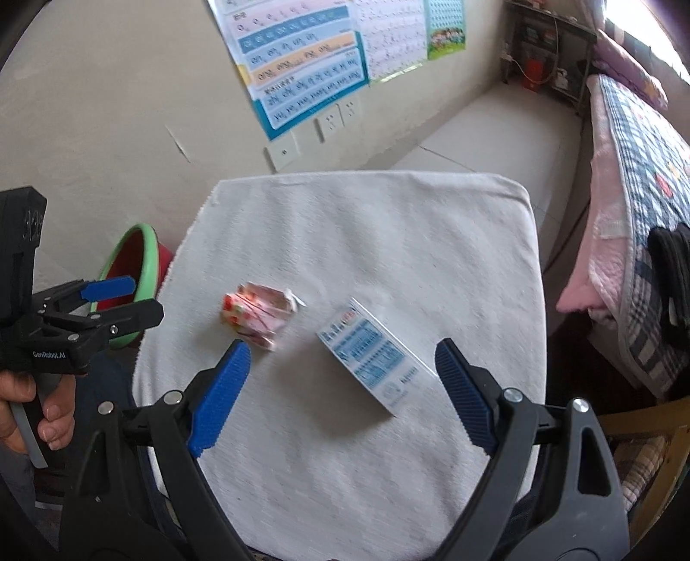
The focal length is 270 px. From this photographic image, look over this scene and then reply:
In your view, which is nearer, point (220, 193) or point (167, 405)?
point (167, 405)

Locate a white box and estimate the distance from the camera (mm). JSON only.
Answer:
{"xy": [375, 354], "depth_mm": 224}

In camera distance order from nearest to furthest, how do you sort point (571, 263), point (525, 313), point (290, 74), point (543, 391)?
point (543, 391)
point (525, 313)
point (571, 263)
point (290, 74)

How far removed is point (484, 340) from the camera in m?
0.24

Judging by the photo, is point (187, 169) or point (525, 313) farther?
point (187, 169)

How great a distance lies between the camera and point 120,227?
1.391ft

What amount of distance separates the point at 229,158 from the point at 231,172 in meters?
0.04

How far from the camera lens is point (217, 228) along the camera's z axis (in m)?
0.40

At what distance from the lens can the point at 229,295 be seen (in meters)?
0.28

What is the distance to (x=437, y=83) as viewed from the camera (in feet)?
3.02

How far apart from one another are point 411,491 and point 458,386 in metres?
0.19

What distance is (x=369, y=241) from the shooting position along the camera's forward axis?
1.078 ft

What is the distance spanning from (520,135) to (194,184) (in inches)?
57.85

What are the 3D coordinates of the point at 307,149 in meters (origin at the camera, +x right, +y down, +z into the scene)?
(-0.102, -0.350, 0.706)

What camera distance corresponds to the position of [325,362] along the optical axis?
26.6 centimetres

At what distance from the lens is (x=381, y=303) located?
28.6 centimetres

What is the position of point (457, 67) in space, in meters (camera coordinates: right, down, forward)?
(0.576, -1.016, 0.948)

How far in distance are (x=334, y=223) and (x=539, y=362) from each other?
1.010 ft
